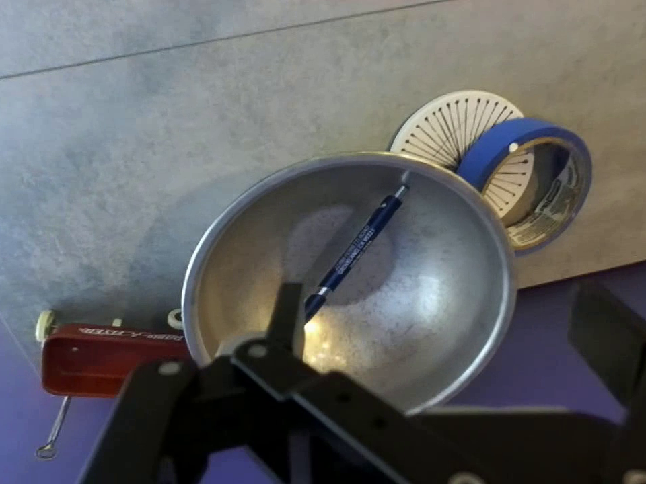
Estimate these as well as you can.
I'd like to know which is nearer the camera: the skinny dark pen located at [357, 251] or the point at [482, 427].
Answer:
point at [482, 427]
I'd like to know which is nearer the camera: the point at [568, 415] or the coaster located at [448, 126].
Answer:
point at [568, 415]
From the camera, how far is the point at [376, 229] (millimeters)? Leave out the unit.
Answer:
330
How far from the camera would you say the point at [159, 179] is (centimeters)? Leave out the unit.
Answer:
32.4
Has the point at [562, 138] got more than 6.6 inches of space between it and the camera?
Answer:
yes
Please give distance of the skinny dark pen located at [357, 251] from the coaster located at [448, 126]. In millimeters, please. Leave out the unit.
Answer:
103
